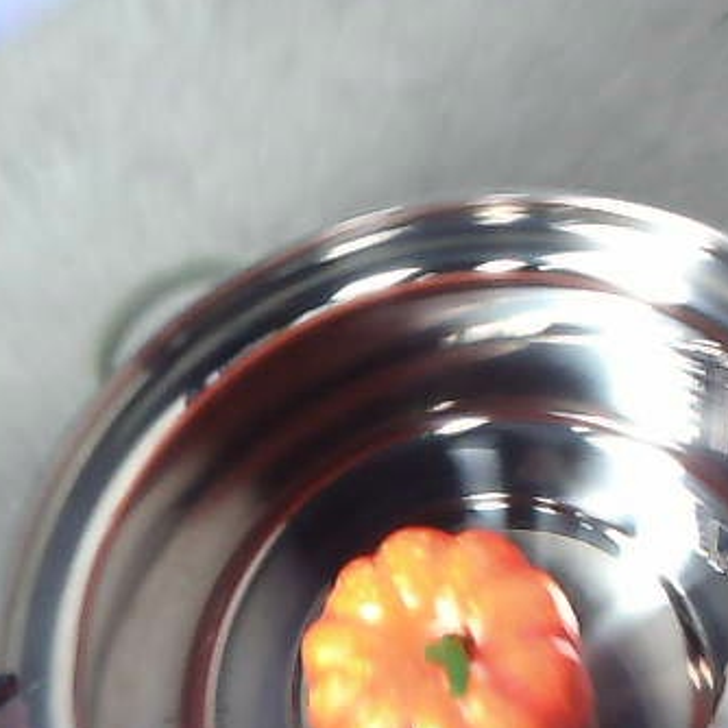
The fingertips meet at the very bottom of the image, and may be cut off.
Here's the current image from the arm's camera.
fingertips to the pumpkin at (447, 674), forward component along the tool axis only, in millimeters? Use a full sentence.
The axial distance from the jaws to the pumpkin at (447, 674) is 100 mm.

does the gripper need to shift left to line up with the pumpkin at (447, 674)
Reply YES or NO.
NO.

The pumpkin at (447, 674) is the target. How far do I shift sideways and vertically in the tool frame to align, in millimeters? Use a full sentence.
The sideways and vertical offset from the gripper's axis to the pumpkin at (447, 674) is 19 mm right and 55 mm down.

